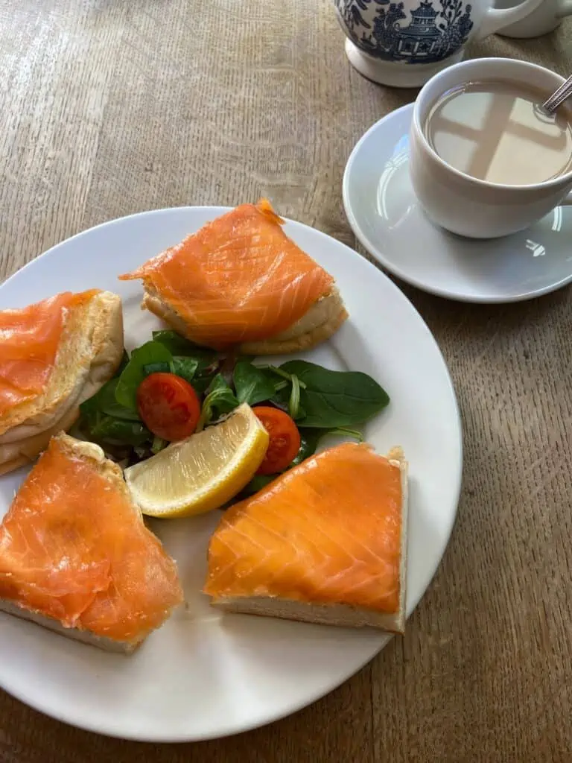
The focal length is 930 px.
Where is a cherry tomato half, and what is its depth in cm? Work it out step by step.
Location: (168, 406)
Opposite edges: (149, 375), (188, 437)
Apparent size = sqrt((188 - 149)**2 + (437 - 375)**2) = 73 px
Actual size ~ 3.3 cm
Depth = focal length * actual size / apparent size = 930 * 3.3 / 73 = 42.0 cm
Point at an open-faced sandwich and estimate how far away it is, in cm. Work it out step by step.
Location: (243, 286)
Opposite edges: (120, 277), (344, 308)
Apparent size = sqrt((344 - 120)**2 + (308 - 277)**2) = 226 px
Actual size ~ 10.7 cm
Depth = focal length * actual size / apparent size = 930 * 10.7 / 226 = 44.0 cm
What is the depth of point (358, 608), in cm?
37.8
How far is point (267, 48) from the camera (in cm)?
58.0
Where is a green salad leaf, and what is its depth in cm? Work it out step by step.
Location: (335, 395)
Opposite edges: (280, 369), (383, 408)
Apparent size = sqrt((383 - 280)**2 + (408 - 369)**2) = 110 px
Actual size ~ 5.0 cm
Depth = focal length * actual size / apparent size = 930 * 5.0 / 110 = 42.3 cm
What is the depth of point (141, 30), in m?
0.590
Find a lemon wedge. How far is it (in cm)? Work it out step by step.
Location: (199, 469)
Opposite edges: (137, 504), (265, 432)
Apparent size = sqrt((265 - 137)**2 + (504 - 432)**2) = 147 px
Actual size ~ 6.4 cm
Depth = focal length * actual size / apparent size = 930 * 6.4 / 147 = 40.5 cm
